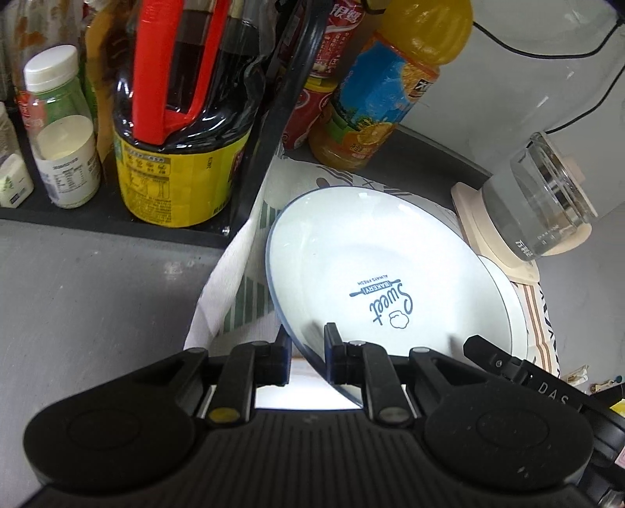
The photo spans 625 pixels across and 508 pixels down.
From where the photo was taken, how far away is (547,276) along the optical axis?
508 mm

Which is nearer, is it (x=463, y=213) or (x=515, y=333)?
(x=515, y=333)

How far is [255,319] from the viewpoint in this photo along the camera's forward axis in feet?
0.70

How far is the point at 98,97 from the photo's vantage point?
13.5cm

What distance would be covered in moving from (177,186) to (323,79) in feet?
0.61

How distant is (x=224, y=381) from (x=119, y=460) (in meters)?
0.04

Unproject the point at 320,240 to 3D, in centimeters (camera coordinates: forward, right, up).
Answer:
(22.0, 0.9, 1.6)

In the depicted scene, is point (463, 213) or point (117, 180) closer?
point (117, 180)

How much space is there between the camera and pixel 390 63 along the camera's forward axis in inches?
8.18

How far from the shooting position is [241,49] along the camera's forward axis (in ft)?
0.38

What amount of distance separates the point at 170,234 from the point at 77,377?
0.13 meters

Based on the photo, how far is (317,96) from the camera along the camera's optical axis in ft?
0.83

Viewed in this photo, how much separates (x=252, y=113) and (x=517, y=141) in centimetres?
47.9

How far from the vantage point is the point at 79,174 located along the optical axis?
0.520 feet

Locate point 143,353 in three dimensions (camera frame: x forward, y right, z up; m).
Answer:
(0.173, -0.116, -0.064)

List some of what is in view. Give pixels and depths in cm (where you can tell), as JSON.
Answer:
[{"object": "soy sauce jug", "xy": [180, 117], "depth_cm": 12.9}, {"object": "black rack", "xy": [258, 129]}]

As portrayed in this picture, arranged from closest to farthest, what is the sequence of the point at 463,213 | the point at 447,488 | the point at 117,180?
the point at 447,488
the point at 117,180
the point at 463,213

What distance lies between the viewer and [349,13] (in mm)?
180
